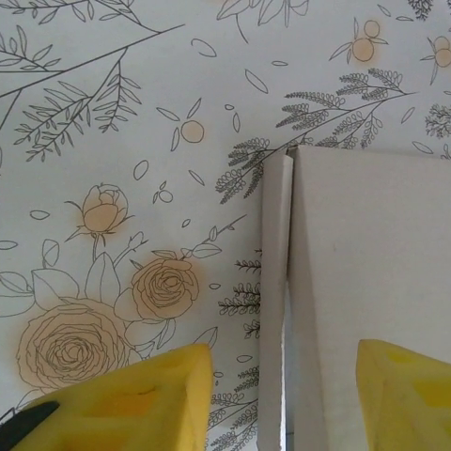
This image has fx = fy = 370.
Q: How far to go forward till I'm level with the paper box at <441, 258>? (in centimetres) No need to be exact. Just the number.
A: 6
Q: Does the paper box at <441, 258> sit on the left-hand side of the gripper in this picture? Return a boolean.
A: False
